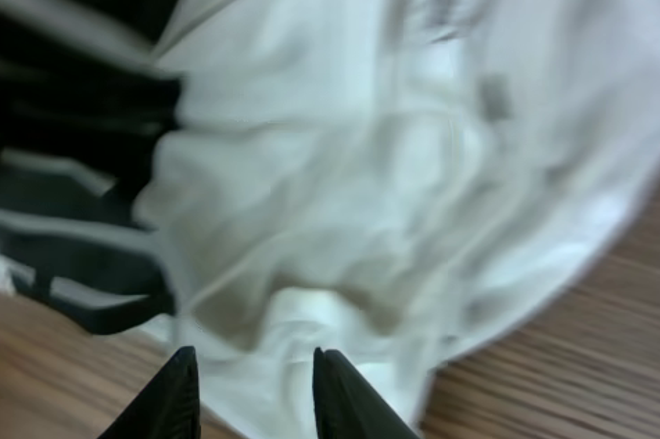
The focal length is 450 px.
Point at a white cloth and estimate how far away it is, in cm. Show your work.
Pixel: (444, 105)
Opposite edges: (137, 204), (641, 204)
Apparent size = 641 - 137 = 504 px
True size ~ 17.4 cm
Depth = focal length * true size / apparent size = 450 * 17.4 / 504 = 15.5 cm
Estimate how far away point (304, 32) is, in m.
0.158
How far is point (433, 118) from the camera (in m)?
0.152
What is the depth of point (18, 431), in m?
0.266
